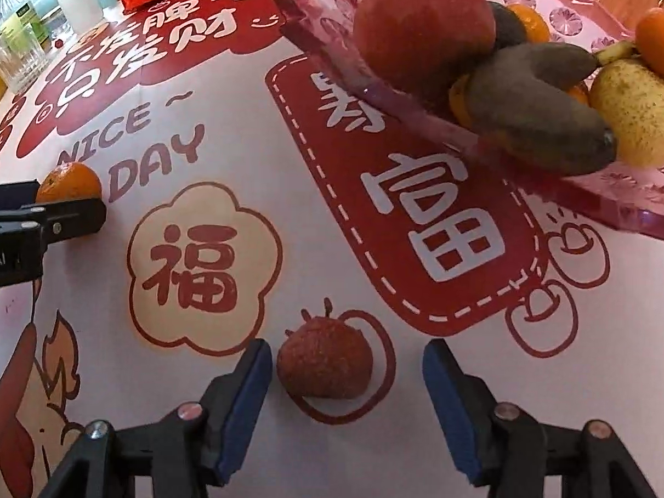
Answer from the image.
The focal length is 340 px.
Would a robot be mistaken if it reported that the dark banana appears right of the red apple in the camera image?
no
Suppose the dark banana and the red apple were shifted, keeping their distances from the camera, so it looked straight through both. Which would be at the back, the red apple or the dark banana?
the red apple
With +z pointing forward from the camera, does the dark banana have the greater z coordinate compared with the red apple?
no
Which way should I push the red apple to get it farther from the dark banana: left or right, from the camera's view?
left
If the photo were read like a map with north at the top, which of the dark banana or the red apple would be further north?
the red apple
